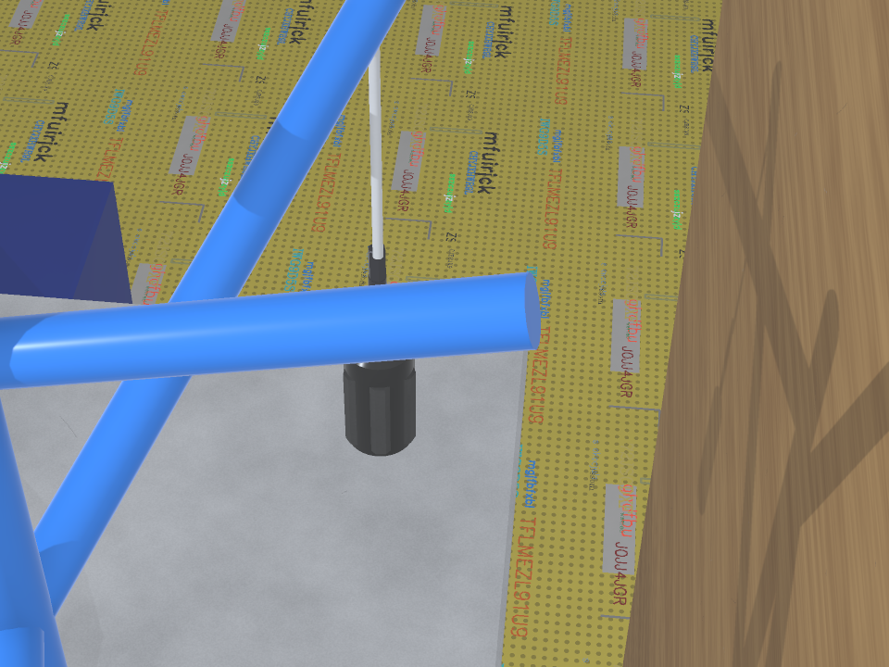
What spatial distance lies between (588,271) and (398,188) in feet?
0.93

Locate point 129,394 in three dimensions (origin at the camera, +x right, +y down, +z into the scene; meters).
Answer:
(-0.062, 0.012, 0.343)

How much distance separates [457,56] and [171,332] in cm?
225.8

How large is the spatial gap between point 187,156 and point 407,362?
6.233ft

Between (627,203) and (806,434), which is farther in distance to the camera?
(627,203)

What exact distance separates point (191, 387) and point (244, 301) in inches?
21.67

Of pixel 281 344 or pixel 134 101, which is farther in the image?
pixel 134 101

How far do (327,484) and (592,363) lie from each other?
1323mm

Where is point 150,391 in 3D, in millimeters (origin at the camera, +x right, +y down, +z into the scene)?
(-57, 11, 343)

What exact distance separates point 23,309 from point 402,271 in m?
1.35

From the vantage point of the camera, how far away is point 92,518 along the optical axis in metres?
0.33

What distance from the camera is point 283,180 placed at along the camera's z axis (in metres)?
0.37

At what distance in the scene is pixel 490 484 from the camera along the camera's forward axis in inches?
30.17

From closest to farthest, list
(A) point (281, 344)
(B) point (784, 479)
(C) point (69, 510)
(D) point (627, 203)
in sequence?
(A) point (281, 344) < (C) point (69, 510) < (B) point (784, 479) < (D) point (627, 203)

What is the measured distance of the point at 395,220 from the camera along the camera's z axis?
2.24 metres

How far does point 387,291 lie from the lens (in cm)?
25.5

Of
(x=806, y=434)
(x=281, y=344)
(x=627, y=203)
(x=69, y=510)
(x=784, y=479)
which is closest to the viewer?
(x=281, y=344)

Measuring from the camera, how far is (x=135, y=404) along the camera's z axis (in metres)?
0.34

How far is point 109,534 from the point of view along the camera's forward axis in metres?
0.74

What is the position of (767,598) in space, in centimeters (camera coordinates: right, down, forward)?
(8.1, 6.6, 43.9)

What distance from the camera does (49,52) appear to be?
2.48 metres

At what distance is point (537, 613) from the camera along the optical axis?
71.55 inches
